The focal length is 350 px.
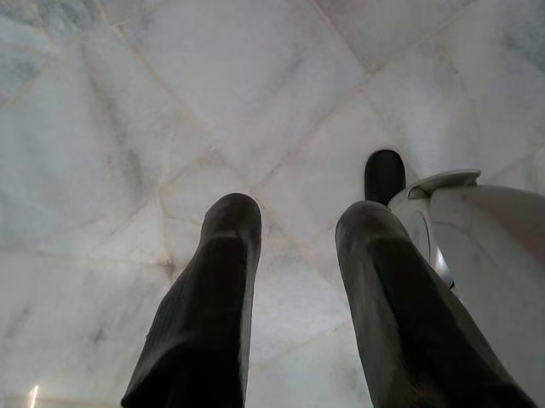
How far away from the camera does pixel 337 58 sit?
0.602 meters

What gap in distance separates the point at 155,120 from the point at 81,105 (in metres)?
0.144

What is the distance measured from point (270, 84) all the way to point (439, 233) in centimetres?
46.7

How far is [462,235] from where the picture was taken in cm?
20.0

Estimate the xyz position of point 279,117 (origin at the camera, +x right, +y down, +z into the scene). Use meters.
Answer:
(0.009, -0.151, 0.620)

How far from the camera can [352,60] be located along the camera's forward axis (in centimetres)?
60.1

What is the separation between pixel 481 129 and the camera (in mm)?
605

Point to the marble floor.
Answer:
(129, 127)

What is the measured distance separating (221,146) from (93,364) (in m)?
0.525

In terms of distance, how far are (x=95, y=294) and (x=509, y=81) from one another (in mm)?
866

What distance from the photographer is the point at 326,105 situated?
61.3 cm

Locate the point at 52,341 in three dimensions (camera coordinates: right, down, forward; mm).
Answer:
(-459, 289, 708)

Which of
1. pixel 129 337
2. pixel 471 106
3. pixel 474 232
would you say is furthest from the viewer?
pixel 129 337

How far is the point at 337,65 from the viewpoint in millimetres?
604

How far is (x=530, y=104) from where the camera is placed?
1.956 ft

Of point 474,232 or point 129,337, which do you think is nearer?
point 474,232

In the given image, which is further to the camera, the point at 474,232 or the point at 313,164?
the point at 313,164

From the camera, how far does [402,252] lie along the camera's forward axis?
7.1 cm
